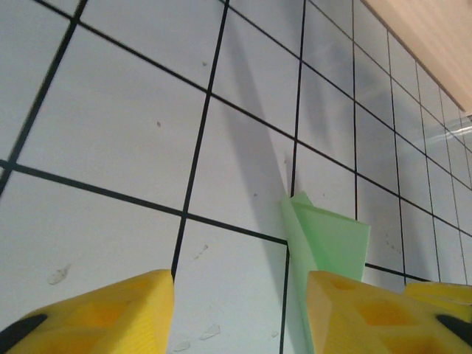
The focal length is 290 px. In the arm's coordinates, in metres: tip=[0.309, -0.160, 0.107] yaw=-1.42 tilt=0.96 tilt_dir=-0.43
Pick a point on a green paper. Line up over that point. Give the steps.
Green paper: pixel (327, 241)
Where the gripper would land: (133, 276)
Error right in the picture ~ 0.154 m
Error up in the picture ~ 0.026 m
Picture right, in the arm's axes = (cos(yaw), sin(yaw)) = (cos(-1.42), sin(-1.42)) = (0.150, -0.989)
Picture up, in the arm's axes = (-sin(yaw), cos(yaw)) = (0.989, 0.150)
Move = error right * picture right + error up * picture up = 0.154 * (0.150, -0.989) + 0.026 * (0.989, 0.150) = (0.049, -0.148) m
Goal = tip + move = (0.309, -0.160) + (0.049, -0.148) = (0.358, -0.308) m
Length of the move = sqrt(0.049**2 + (-0.148)**2) = 0.156 m
Lined up already (within 0.02 m)? 0.156 >= 0.02, so no
